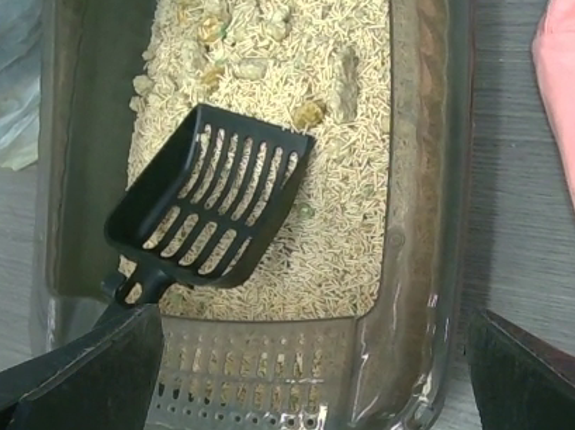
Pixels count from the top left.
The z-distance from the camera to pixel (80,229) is 36.5 cm.
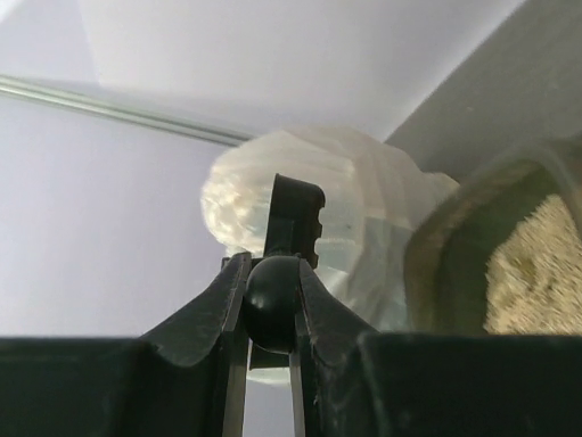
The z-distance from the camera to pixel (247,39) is 71.4 cm.
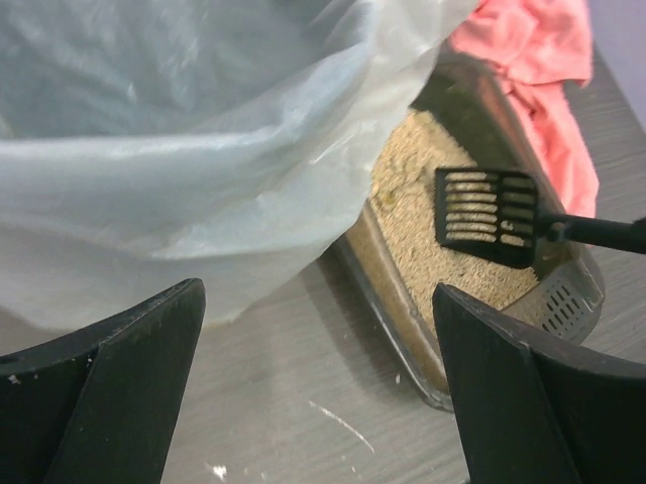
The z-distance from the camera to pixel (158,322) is 10.7 cm.
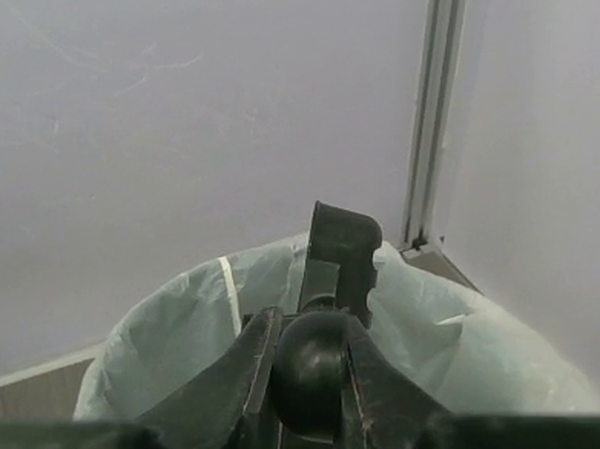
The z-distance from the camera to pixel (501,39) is 62.8 cm.
